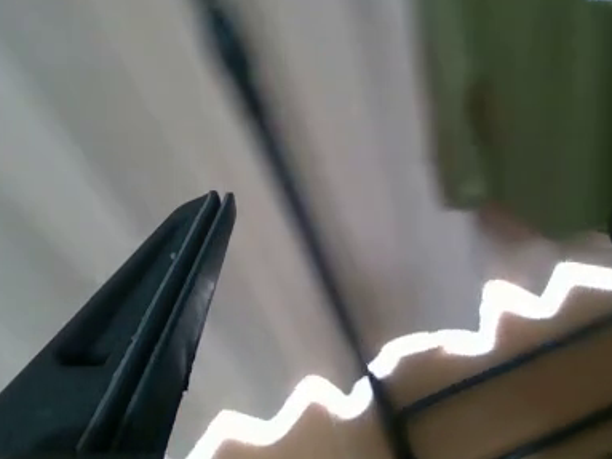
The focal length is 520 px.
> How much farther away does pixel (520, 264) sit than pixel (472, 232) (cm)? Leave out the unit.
14.6
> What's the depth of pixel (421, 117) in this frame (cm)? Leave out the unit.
65.1
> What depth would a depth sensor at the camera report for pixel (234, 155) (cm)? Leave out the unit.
62.9
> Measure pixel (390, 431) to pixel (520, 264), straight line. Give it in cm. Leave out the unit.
38.7
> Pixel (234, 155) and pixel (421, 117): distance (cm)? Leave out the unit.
23.8
